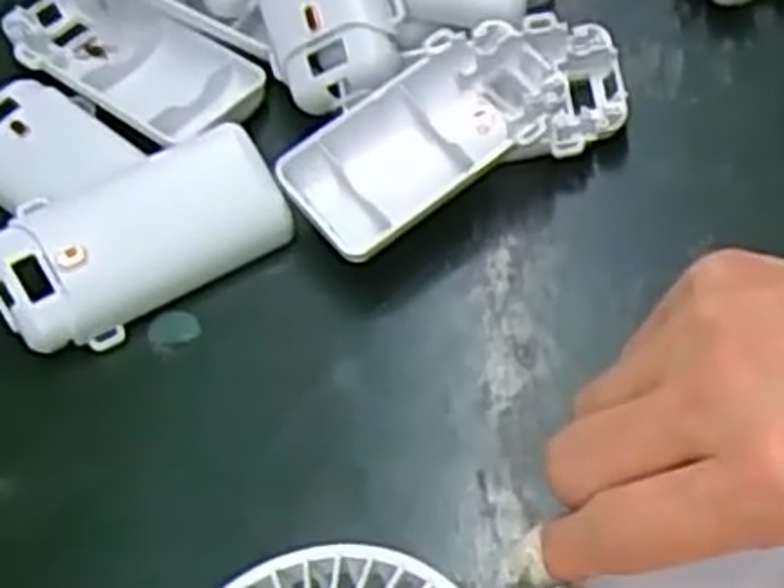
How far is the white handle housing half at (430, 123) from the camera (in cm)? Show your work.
Endpoints: (293, 204), (615, 45)
Physical size: about 12.1 cm
Size in the image = sqrt((615 - 293)^2 + (204 - 45)^2) = 359 px
Focal length: about 1090 px
Distance = focal length * physical size / size in the image = 1090 * 12.1 / 359 = 36.7 cm
